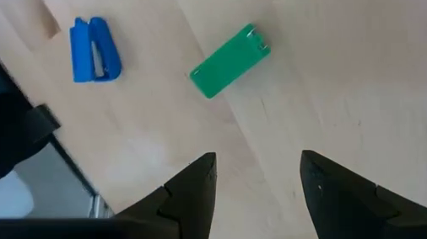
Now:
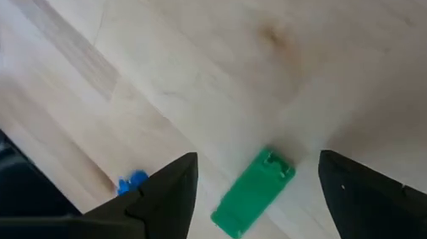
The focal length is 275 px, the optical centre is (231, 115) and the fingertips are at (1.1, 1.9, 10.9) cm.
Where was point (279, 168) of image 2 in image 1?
[259, 40]
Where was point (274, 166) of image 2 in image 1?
[255, 37]
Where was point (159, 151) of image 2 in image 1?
[142, 7]
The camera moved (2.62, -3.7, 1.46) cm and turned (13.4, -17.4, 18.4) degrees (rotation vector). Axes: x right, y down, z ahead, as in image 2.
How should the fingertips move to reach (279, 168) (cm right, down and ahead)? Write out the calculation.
In image 1: (259, 40)
Lens distortion: small
With the camera's turn undone = (259, 40) rotated by (-13.4, 17.4, -18.4) degrees = (328, 84)
Disparity in y = 84 - 168 = -84 px
Pixels from centre = 84 - 115 = -31 px
Depth = (focal length * move down - pixels from centre * move ahead) / disparity = (275 * (-3.7) - (-31) * 1.46) / (-84) = (-1017.5 - (-45.26)) / (-84) = -972.24 / (-84) = 11.6 cm
Right of the camera = (x - centre x) * depth / focal length = (279 - 231) * 11.6 / 275 = 2.0 cm
Down from the camera = (y - centre y) * depth / focal length = (168 - 115) * 11.6 / 275 = 2.2 cm
Offset = (right, down, depth) - fingertips = (2.0, 2.2, 11.6) - (1.1, 1.9, 10.9) = (0.9, 0.3, 0.7) cm
Between the fingers? maybe
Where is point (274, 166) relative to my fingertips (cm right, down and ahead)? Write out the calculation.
In image 1: (255, 37)
Lens distortion: small
With the camera's turn undone = (255, 37) rotated by (-13.4, 17.4, -18.4) degrees = (323, 83)
Disparity in y = 83 - 166 = -83 px
Pixels from centre = 83 - 115 = -32 px
Depth = (focal length * move down - pixels from centre * move ahead) / disparity = (275 * (-3.7) - (-32) * 1.46) / (-83) = (-1017.5 - (-46.72)) / (-83) = -970.78 / (-83) = 11.7 cm
Right of the camera = (x - centre x) * depth / focal length = (274 - 231) * 11.7 / 275 = 1.8 cm
Down from the camera = (y - centre y) * depth / focal length = (166 - 115) * 11.7 / 275 = 2.2 cm
Offset = (right, down, depth) - fingertips = (1.8, 2.2, 11.7) - (1.1, 1.9, 10.9) = (0.7, 0.3, 0.8) cm
Between the fingers? maybe
